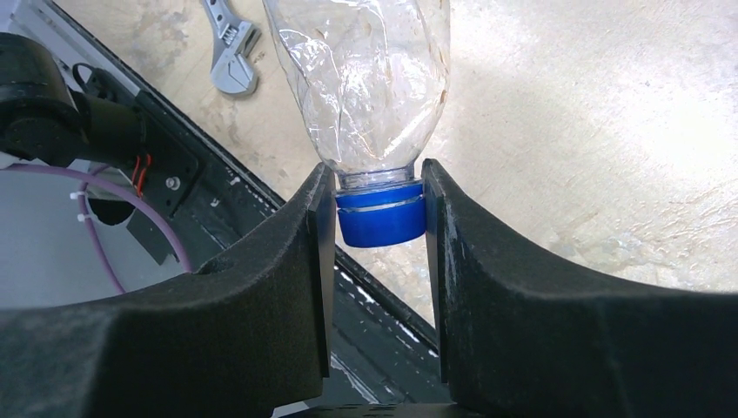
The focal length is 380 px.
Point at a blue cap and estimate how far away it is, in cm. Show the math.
Pixel: (380, 213)
Edge pixels: (378, 190), (387, 245)
Apparent size = √((387 − 378)² + (245 − 190)²) = 56 px
Actual size ≈ 1.8 cm
Depth = focal length × actual size / apparent size = 380 × 1.8 / 56 = 12.2 cm
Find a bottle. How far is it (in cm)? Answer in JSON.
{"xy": [362, 50], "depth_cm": 11.7}
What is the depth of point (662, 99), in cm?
28.0
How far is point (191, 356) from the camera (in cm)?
4.3
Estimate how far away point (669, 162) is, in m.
0.27
